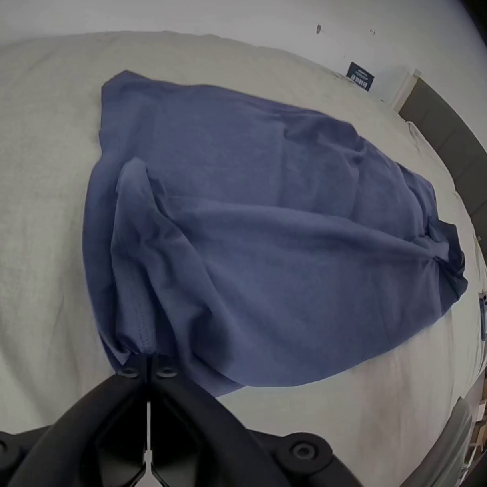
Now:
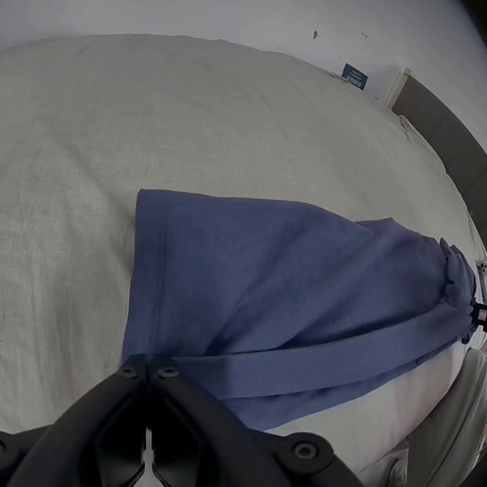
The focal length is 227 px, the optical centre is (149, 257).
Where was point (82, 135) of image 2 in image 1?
out of view
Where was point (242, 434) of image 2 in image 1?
on the gripper
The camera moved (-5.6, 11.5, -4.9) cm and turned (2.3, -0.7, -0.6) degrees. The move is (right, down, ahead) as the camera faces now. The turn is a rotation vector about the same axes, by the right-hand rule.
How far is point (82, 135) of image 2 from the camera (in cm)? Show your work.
Match in image 1: out of view, so can't triangulate
Depth by eye ≈ 20.2 cm
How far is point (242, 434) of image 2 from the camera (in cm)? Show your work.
Match in image 1: it moves with the camera, so can't triangulate
Depth by eye ≈ 4.9 cm
